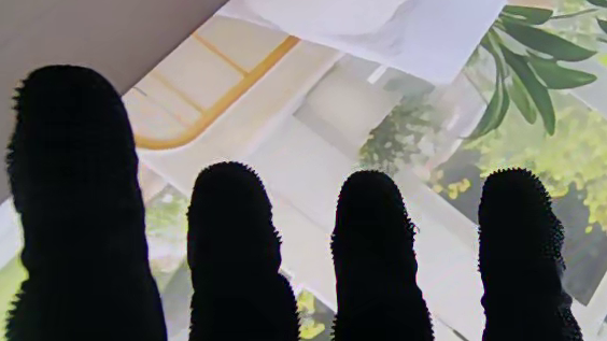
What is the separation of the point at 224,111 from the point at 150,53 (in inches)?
3.07

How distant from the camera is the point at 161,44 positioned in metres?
0.52

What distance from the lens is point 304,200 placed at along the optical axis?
0.51 meters

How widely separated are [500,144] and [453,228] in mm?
94

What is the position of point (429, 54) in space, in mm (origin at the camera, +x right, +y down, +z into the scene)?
(124, -113, 559)

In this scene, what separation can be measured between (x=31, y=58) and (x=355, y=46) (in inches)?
11.53

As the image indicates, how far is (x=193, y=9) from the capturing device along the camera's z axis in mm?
516

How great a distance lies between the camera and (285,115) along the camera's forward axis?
1.732 feet

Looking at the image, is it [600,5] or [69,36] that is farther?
[600,5]

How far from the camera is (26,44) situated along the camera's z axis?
0.34 meters

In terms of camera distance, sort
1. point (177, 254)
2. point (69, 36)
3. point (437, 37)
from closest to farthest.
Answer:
point (69, 36)
point (177, 254)
point (437, 37)

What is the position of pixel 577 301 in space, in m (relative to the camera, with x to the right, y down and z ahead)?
(0.240, 0.115, 0.494)

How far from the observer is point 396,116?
535 millimetres

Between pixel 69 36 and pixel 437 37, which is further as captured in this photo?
pixel 437 37

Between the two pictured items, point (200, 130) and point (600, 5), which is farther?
point (600, 5)

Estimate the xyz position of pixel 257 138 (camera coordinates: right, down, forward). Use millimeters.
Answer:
(-38, -29, 519)

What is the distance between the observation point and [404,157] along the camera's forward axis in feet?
1.72

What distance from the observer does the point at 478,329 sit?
0.49 m

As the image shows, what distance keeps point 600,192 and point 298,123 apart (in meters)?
0.29

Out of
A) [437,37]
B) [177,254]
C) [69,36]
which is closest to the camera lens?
[69,36]

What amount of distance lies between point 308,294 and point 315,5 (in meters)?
0.28

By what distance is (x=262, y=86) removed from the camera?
537 mm

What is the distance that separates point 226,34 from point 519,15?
29.7 cm
